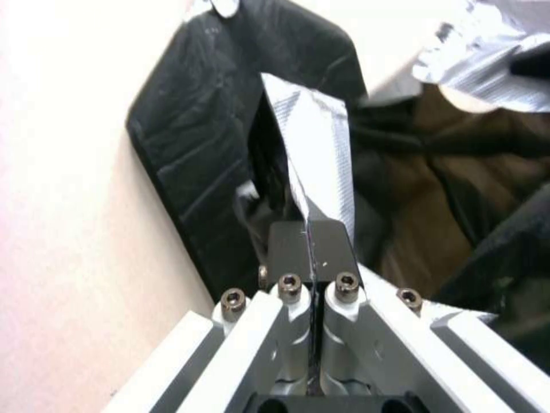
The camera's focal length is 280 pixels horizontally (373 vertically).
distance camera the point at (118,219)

337 millimetres

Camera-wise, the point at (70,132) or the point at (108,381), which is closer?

the point at (70,132)

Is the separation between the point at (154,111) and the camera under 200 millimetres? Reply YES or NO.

NO

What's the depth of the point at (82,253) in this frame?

326 millimetres

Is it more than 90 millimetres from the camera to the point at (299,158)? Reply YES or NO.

YES

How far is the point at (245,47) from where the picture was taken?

332 millimetres

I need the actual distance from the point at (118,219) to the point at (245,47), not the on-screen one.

218 millimetres

